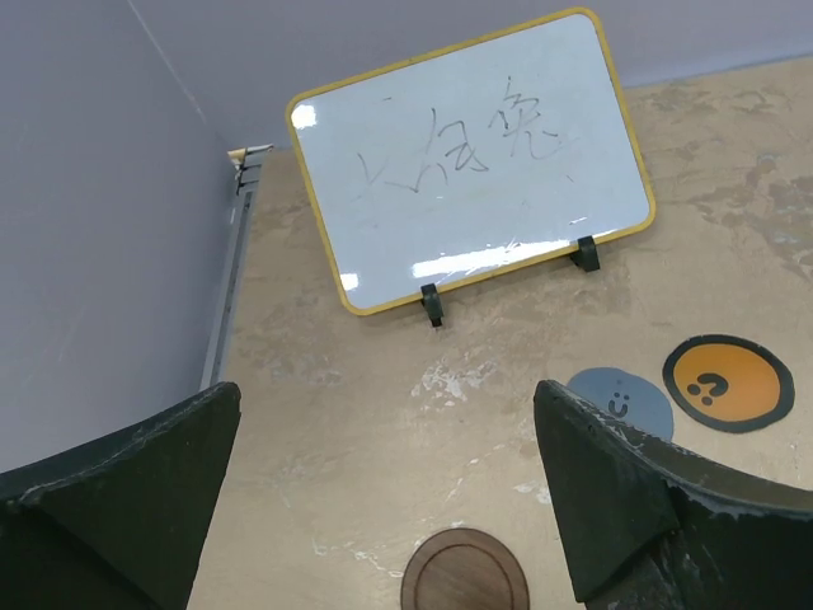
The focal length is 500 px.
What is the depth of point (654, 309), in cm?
43.2
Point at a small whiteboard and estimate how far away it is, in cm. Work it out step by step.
Position in the image: (469, 159)
Opposite edges: (314, 210), (626, 114)
Size in pixels = sqrt((626 - 314)**2 + (210 - 114)**2) = 326 px
Actual size ~ 29.7 cm
Distance from the camera = focal length * actual size / size in pixels = 500 * 29.7 / 326 = 45.6 cm
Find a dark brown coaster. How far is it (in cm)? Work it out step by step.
Position in the image: (466, 571)
Opposite edges: (405, 568), (521, 568)
Size in pixels = 521 - 405 = 116 px
Actual size ~ 8.3 cm
Distance from the camera = focal length * actual size / size in pixels = 500 * 8.3 / 116 = 35.8 cm
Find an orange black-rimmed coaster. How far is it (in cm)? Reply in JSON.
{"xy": [728, 384], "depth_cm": 38.8}
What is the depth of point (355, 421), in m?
0.433
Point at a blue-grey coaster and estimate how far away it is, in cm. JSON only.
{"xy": [621, 404], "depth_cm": 39.5}
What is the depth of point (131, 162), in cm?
47.6
